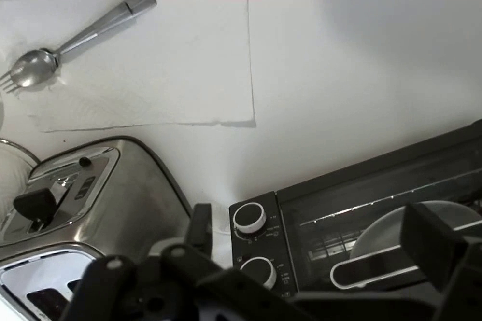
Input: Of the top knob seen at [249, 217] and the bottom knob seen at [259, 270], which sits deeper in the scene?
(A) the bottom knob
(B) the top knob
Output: B
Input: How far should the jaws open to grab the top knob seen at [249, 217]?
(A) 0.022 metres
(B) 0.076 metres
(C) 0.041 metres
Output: C
